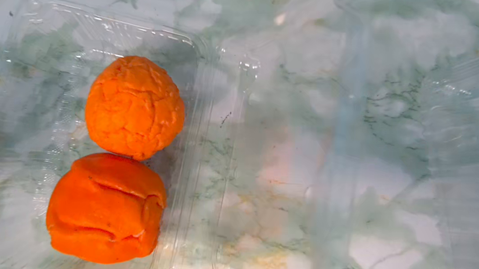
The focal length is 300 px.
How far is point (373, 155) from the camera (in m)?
0.239
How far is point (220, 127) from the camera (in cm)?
25.8
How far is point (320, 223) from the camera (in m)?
0.234
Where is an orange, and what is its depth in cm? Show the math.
Pixel: (135, 108)
Edge pixels: (102, 148), (165, 71)
Span in pixels = √((165 - 102)² + (148 - 71)²) = 99 px
Actual span ≈ 6.7 cm
Depth = focal length × actual span / span in pixels = 300 × 6.7 / 99 = 20.3 cm
